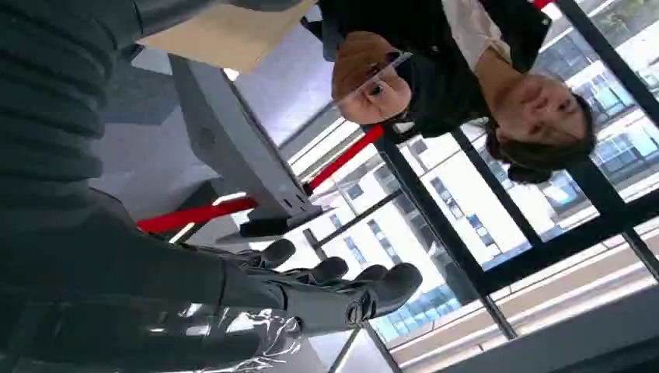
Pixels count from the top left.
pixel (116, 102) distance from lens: 1.69 m
